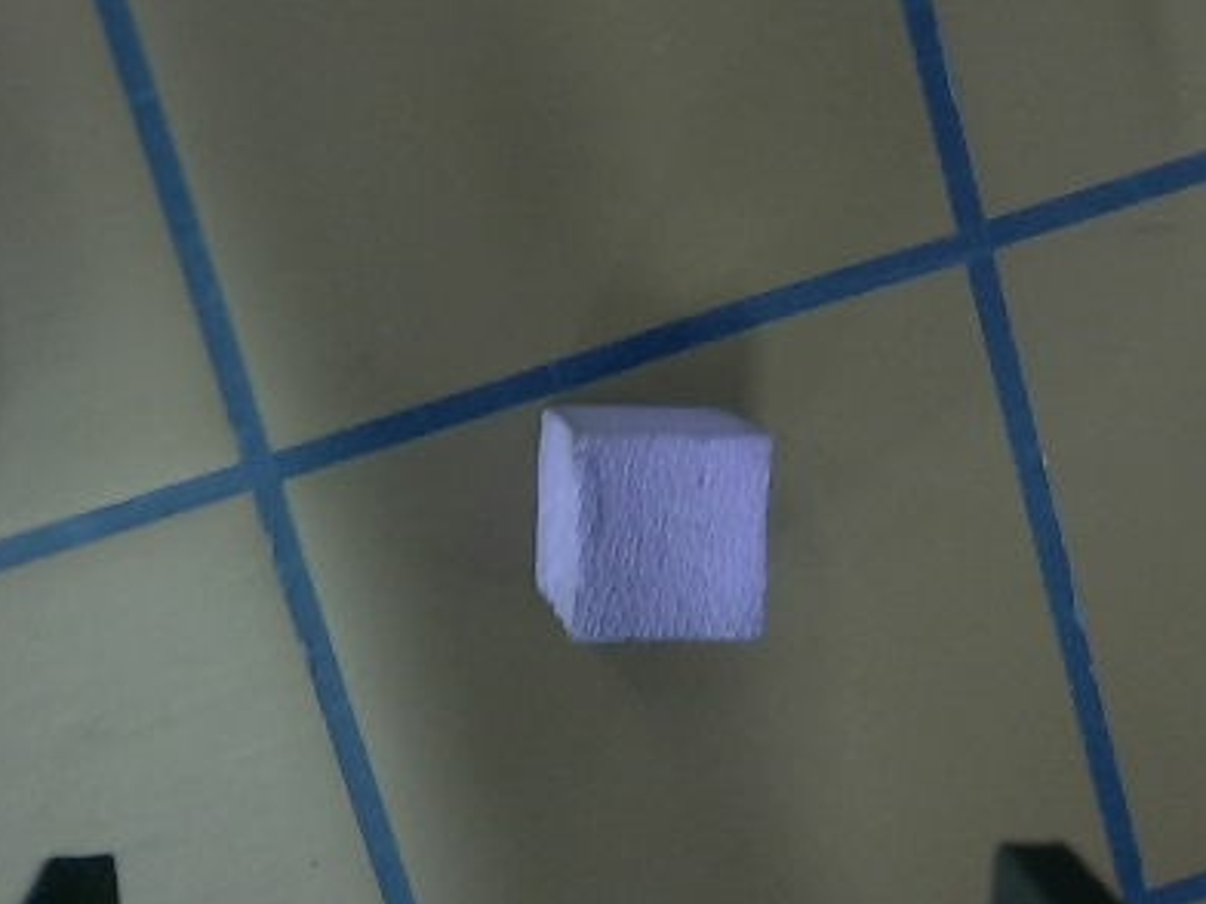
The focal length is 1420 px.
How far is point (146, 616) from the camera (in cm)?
45.4
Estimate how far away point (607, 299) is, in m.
0.45
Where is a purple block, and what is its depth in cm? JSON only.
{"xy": [653, 490], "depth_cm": 39.5}
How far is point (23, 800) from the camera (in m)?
0.46
